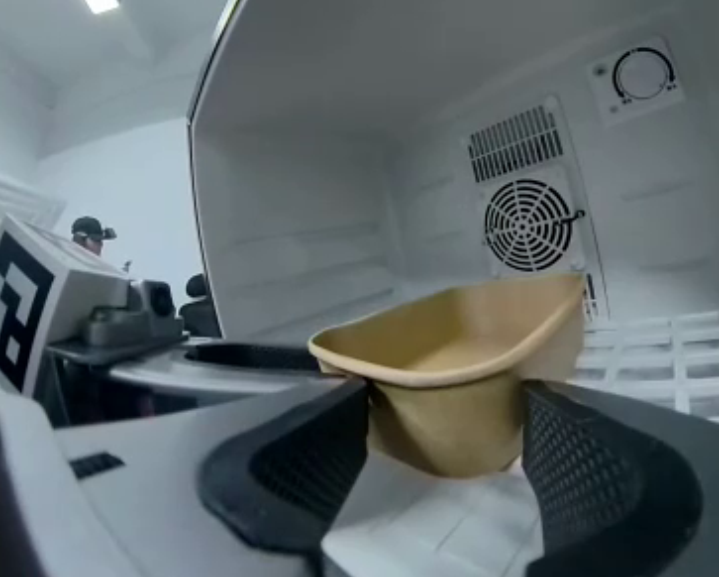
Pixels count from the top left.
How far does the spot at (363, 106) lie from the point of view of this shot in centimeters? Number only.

24.1

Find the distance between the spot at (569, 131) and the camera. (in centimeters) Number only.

17.4

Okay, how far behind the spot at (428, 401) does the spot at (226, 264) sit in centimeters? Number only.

17.5

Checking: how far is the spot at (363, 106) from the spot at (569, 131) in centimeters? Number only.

18.1

